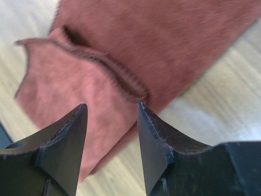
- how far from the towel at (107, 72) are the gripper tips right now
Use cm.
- Looks like 3.8 cm.
